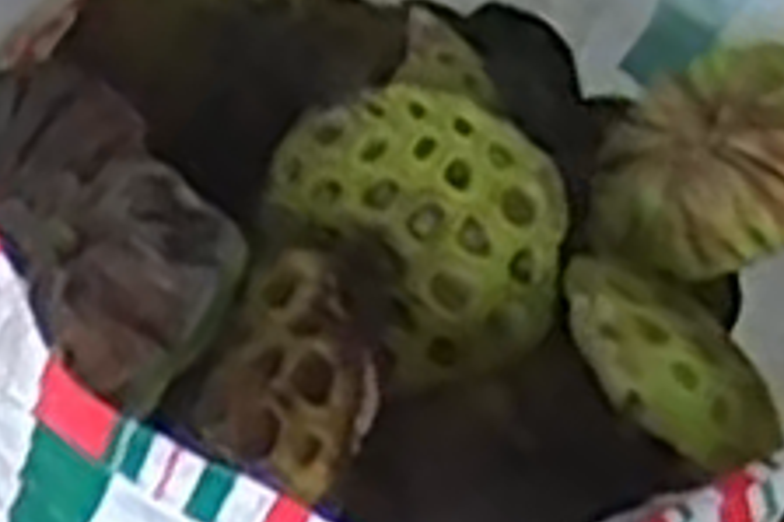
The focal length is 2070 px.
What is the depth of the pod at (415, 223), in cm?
74.6
